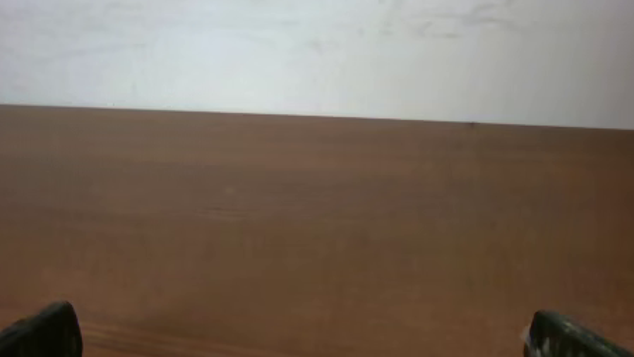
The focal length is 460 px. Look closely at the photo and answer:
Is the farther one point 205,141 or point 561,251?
point 205,141

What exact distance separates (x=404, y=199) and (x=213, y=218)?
0.184 meters

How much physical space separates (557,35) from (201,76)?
45.6cm

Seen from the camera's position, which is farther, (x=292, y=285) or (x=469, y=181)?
(x=469, y=181)

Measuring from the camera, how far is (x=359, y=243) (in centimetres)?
39.4

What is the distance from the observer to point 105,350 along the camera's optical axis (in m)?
0.301

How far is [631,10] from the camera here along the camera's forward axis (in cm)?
52.3

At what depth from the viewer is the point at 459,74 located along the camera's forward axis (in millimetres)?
582

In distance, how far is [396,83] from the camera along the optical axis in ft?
1.962

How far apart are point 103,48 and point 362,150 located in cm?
38.8

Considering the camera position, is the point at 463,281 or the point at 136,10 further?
the point at 136,10

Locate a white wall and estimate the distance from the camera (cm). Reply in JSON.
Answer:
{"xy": [284, 7], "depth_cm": 56.7}

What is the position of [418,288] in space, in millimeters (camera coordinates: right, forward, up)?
(76, 349, -82)

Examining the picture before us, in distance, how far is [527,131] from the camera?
0.582 m

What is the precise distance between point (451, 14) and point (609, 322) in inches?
14.81

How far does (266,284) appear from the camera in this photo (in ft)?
1.157

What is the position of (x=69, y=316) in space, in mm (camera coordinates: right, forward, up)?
(-49, 91, -28)

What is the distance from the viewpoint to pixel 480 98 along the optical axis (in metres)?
0.595
